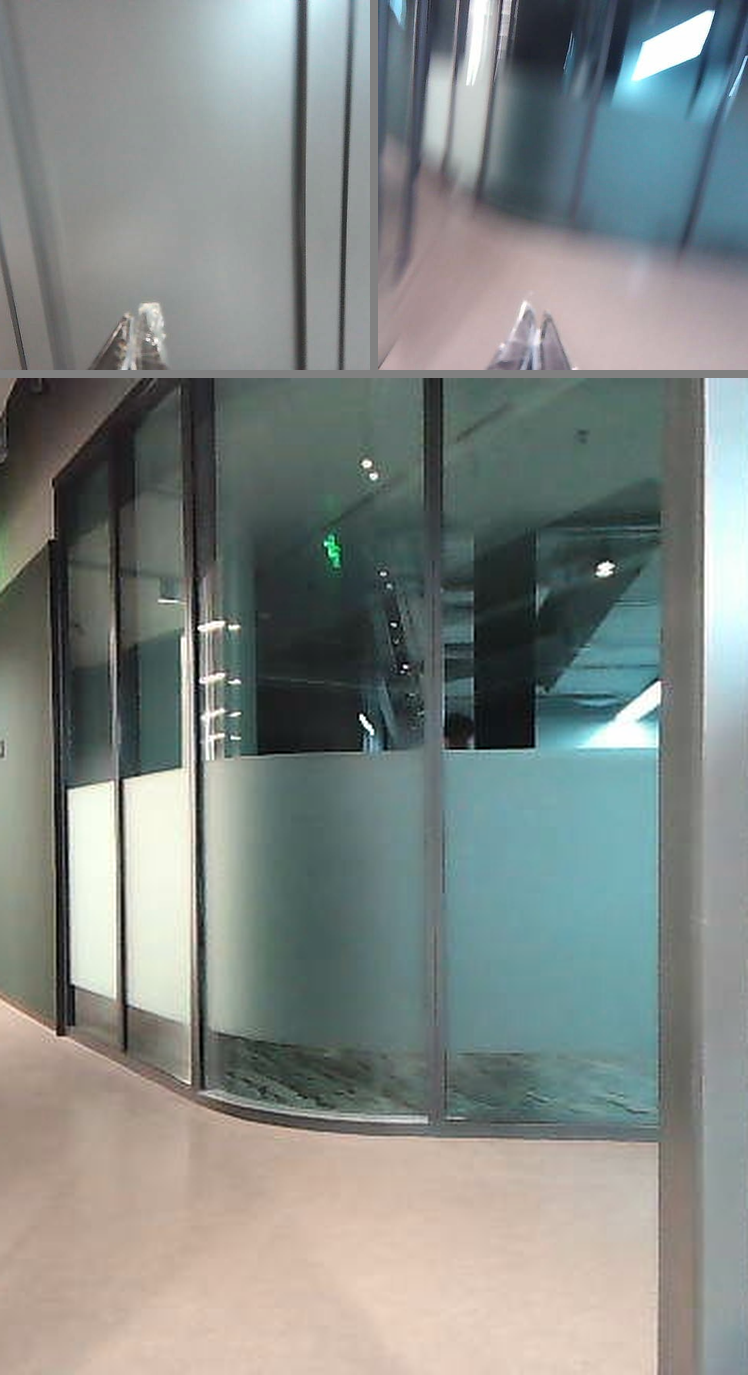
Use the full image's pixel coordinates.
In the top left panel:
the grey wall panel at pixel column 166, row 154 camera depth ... 10.8 inches.
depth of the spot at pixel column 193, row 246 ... 11.4 inches.
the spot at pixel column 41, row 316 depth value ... 11.5 inches.
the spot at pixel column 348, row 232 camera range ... 11.2 inches.
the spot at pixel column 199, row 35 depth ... 10.1 inches.
